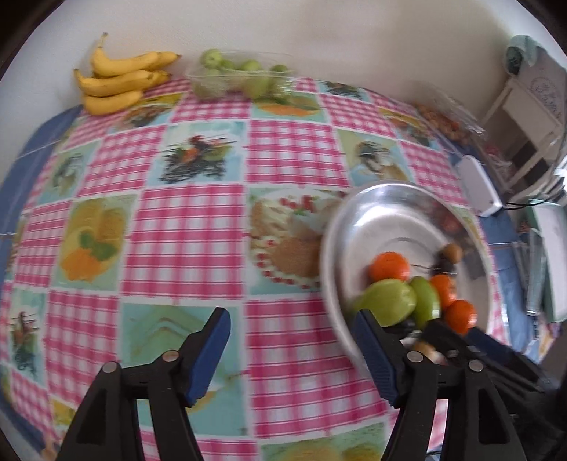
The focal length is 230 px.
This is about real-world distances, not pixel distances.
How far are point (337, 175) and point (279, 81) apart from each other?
0.585 feet

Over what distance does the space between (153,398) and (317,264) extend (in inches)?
6.88

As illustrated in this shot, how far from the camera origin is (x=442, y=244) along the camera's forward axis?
0.772 feet

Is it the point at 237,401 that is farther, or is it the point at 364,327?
the point at 237,401

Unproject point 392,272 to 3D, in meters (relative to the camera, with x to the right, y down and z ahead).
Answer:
(0.094, 0.035, 0.177)

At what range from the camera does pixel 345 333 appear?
14.5 cm

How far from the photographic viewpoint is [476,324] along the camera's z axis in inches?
6.82

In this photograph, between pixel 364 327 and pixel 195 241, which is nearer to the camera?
pixel 364 327

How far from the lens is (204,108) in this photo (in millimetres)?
298

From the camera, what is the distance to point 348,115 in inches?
13.23

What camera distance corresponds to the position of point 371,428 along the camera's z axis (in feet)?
0.420

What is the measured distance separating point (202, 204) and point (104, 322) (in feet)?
0.505

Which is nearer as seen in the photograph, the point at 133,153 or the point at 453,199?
the point at 133,153

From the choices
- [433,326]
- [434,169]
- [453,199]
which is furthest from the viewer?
[434,169]

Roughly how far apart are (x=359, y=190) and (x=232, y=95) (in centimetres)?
25.8

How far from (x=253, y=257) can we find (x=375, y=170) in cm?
20.0

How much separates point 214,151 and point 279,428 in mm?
296

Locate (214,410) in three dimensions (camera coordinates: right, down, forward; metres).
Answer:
(-0.056, 0.139, 0.129)

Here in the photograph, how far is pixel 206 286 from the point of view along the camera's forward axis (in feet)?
0.593

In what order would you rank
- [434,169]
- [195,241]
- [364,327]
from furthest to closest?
[434,169], [195,241], [364,327]

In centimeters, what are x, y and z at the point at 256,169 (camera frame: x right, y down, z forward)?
(-3.1, -7.0, 24.9)

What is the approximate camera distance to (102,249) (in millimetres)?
180

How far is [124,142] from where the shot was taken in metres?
0.253
